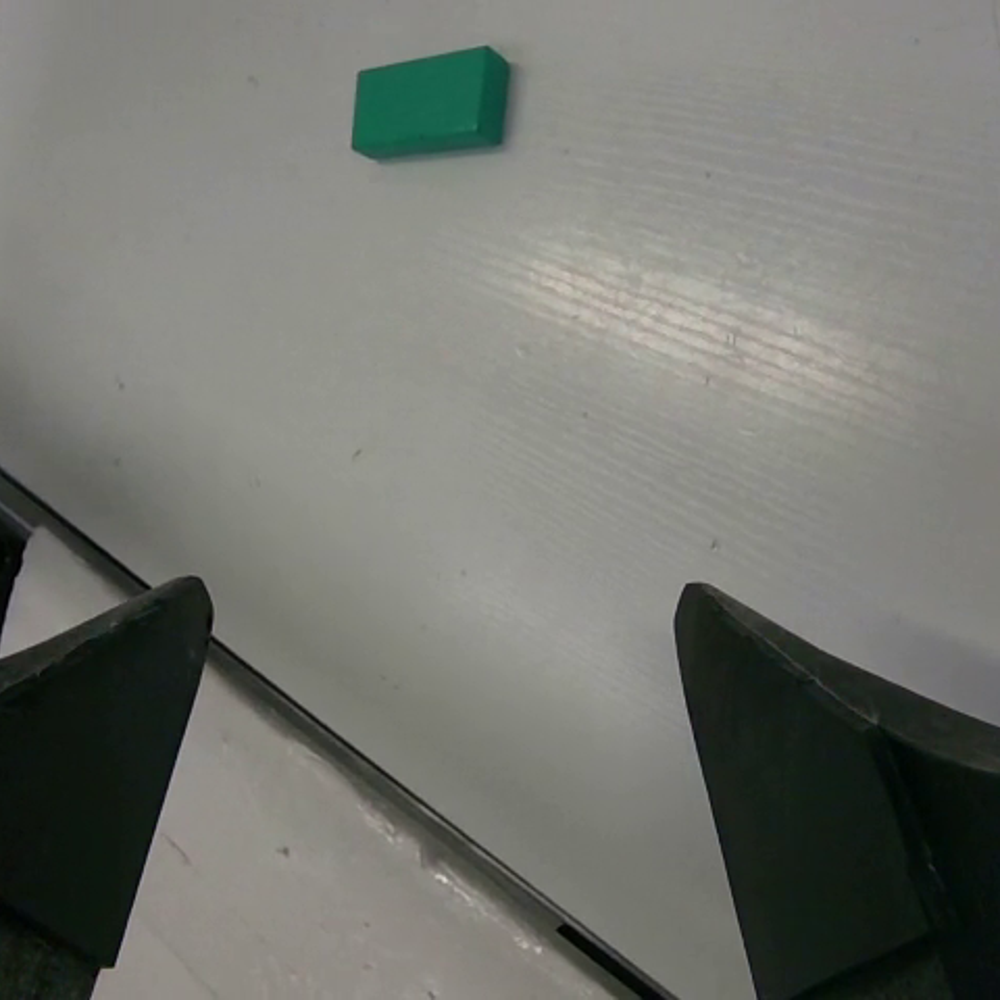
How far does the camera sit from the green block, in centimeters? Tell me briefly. Roughly 28.6 cm.
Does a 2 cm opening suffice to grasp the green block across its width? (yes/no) No.
